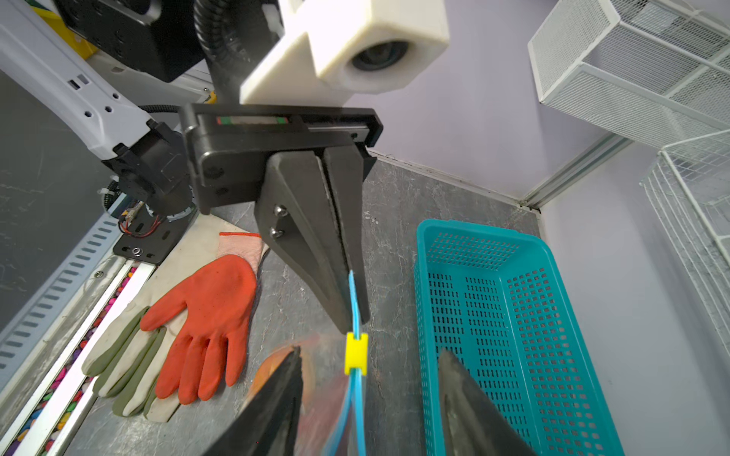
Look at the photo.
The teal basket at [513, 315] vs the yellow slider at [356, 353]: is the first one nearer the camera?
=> No
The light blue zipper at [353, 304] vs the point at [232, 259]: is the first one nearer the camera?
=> Yes
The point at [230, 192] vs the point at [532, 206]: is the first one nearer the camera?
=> Yes
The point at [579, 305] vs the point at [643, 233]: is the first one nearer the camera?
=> No
